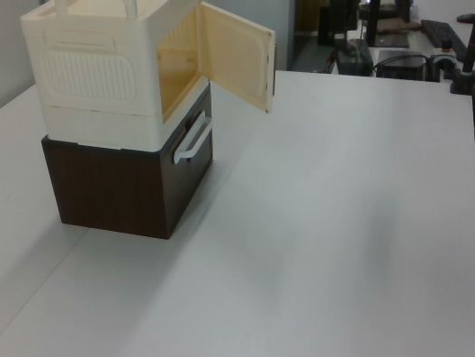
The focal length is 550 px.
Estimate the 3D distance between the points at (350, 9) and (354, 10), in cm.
8.6
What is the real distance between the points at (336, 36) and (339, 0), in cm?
7.1
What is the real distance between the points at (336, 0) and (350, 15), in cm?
5.0
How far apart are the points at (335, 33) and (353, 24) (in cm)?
9.6
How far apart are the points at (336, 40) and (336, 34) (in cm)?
1.1
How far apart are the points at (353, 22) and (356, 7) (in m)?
0.032
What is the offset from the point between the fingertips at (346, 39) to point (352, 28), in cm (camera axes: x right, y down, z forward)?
1.8, -3.0, 2.6
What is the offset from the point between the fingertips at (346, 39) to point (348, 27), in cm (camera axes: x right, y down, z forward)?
1.2, -3.2, 2.8
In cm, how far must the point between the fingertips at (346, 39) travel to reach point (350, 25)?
4.4
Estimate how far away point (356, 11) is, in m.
1.066
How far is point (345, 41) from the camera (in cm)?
101.8
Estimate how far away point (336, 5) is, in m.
0.963
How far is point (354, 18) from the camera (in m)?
1.076
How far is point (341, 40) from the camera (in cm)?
101.2
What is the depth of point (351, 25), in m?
1.088
